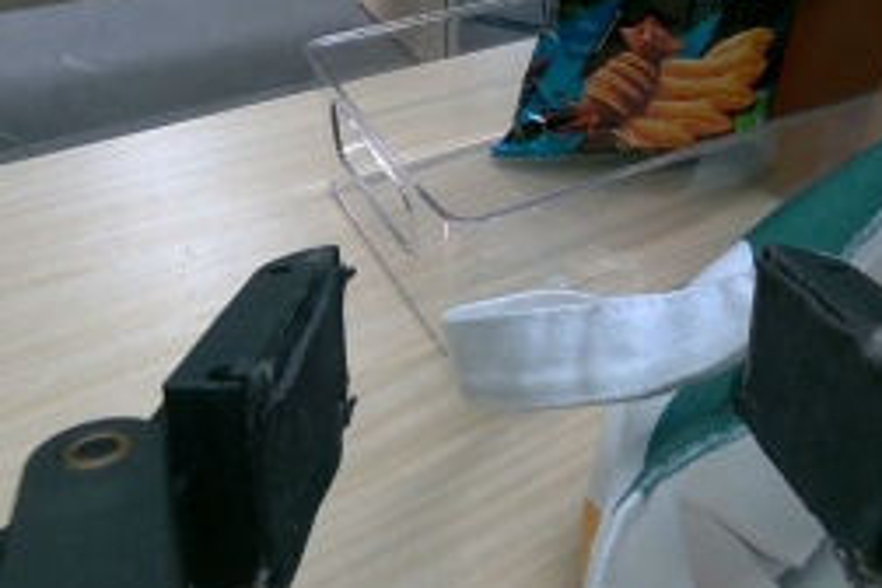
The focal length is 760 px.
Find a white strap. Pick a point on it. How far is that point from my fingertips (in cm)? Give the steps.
Where the fingertips would meet: pixel (553, 296), depth ≈ 11.4 cm
White strap: pixel (596, 348), depth ≈ 17.0 cm
Forward = object depth − fingertip depth = 17.0 − 11.4 = 5.6 cm
Right of the fingertips ≈ 1.4 cm
Down from the fingertips ≈ 1.5 cm
Total distance = √(forward² + right² + down²) = √(5.6² + 1.4² + 1.5²) = 6.0 cm
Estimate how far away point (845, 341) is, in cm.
7.9
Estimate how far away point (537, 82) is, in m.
0.374
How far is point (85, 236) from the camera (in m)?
0.357
